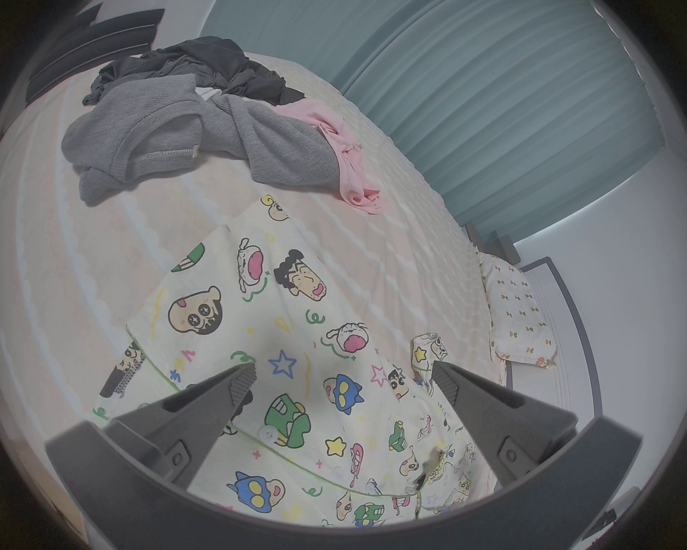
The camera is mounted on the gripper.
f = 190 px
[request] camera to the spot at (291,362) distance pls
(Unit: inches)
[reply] 6.4 in
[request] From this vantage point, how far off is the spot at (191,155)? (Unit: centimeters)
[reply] 16.0 cm
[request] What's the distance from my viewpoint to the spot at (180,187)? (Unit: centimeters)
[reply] 16.4 cm
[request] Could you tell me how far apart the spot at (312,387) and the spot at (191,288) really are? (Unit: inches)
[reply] 5.7 in
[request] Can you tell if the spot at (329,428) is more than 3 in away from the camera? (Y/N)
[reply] Y
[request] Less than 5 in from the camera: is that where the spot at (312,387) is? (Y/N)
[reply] N
